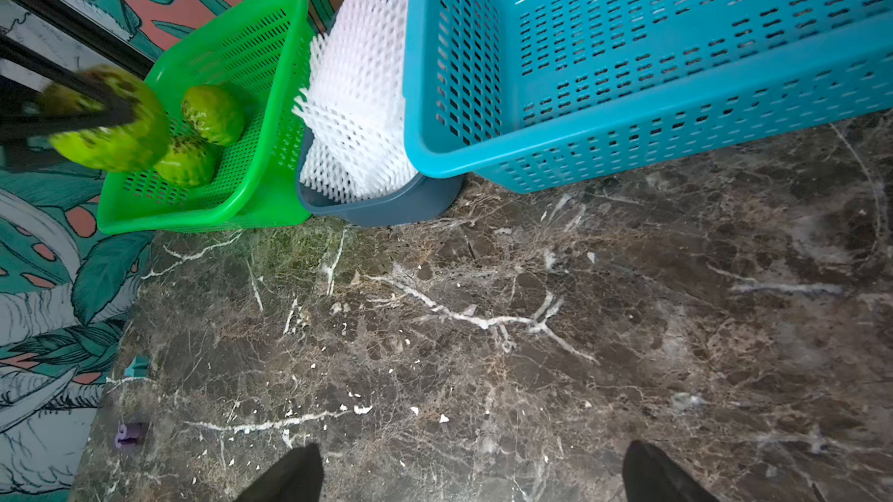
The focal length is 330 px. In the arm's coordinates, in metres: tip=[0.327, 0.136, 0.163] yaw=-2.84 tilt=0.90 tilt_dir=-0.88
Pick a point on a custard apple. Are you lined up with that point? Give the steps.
Custard apple: pixel (109, 132)
Where the gripper would land if it went straight down: (565, 431)
Error right in the image ≈ -0.308 m
Error up in the image ≈ 0.206 m
Image right, in the arm's axes = (cos(yaw), sin(yaw)) = (cos(-2.84), sin(-2.84)) = (-0.955, -0.297)
Image up, in the arm's axes = (-sin(yaw), cos(yaw)) = (0.297, -0.955)
Move = error right · image right + error up · image up = -0.308 · (-0.955, -0.297) + 0.206 · (0.297, -0.955) = (0.355, -0.105) m
New position = tip + move = (0.327, 0.136) + (0.355, -0.105) = (0.682, 0.031) m
Length of the move = √(0.355² + (-0.105)²) = 0.370 m
Lined up (within 0.02 m)? 0.370 ≥ 0.02, so no
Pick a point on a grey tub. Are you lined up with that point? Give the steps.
Grey tub: pixel (388, 208)
Where the gripper would land if it went straight down: (565, 431)
Error right in the image ≈ -0.120 m
Error up in the image ≈ 0.158 m
Image right, in the arm's axes = (cos(yaw), sin(yaw)) = (cos(-2.84), sin(-2.84)) = (-0.955, -0.297)
Image up, in the arm's axes = (-sin(yaw), cos(yaw)) = (0.297, -0.955)
Move = error right · image right + error up · image up = -0.120 · (-0.955, -0.297) + 0.158 · (0.297, -0.955) = (0.162, -0.115) m
New position = tip + move = (0.327, 0.136) + (0.162, -0.115) = (0.489, 0.021) m
Length of the move = √(0.162² + (-0.115)²) = 0.199 m
Lined up (within 0.02 m)? 0.199 ≥ 0.02, so no
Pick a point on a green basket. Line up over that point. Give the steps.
Green basket: pixel (204, 223)
Where the gripper would land if it went straight down: (565, 431)
Error right in the image ≈ -0.304 m
Error up in the image ≈ 0.166 m
Image right, in the arm's axes = (cos(yaw), sin(yaw)) = (cos(-2.84), sin(-2.84)) = (-0.955, -0.297)
Image up, in the arm's axes = (-sin(yaw), cos(yaw)) = (0.297, -0.955)
Move = error right · image right + error up · image up = -0.304 · (-0.955, -0.297) + 0.166 · (0.297, -0.955) = (0.340, -0.068) m
New position = tip + move = (0.327, 0.136) + (0.340, -0.068) = (0.667, 0.068) m
Length of the move = √(0.340² + (-0.068)²) = 0.347 m
Already lined up (within 0.02 m)? 0.347 ≥ 0.02, so no
